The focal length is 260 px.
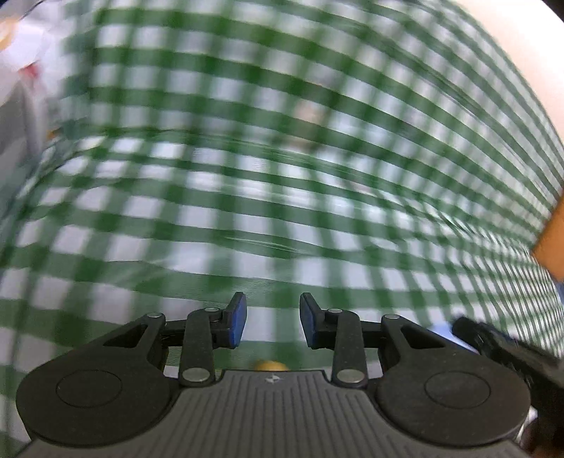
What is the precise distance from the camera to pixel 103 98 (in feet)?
0.883

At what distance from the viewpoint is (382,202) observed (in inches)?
15.64

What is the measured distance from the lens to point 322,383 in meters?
0.057

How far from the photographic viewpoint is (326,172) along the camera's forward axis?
15.82 inches

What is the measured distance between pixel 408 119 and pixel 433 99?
0.067 metres

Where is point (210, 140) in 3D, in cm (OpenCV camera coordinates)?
(-9.2, -13.5, 35.1)

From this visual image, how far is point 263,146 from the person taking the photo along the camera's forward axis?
37.2 centimetres

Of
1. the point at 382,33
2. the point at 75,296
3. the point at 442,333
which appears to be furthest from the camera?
the point at 382,33

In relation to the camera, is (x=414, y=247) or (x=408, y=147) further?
(x=408, y=147)

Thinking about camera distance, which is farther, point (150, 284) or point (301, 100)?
point (301, 100)

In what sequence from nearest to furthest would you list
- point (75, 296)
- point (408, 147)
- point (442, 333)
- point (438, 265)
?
point (75, 296) < point (442, 333) < point (438, 265) < point (408, 147)

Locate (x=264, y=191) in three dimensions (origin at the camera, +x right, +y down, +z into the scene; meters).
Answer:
(-0.013, -0.054, 0.325)

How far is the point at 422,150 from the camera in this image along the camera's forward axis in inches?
15.91

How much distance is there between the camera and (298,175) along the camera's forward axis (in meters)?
0.367

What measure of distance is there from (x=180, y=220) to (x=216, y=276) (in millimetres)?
75

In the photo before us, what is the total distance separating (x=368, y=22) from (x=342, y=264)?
13.23 inches

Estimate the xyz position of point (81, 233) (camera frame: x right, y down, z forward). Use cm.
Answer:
(-18.4, -0.1, 20.0)

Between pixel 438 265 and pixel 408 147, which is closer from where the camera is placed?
pixel 438 265

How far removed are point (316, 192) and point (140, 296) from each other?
25.6 centimetres

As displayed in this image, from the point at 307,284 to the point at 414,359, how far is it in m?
0.197

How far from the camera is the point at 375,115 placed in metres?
0.360

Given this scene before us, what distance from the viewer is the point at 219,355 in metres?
0.189

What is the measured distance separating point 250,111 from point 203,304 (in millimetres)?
264
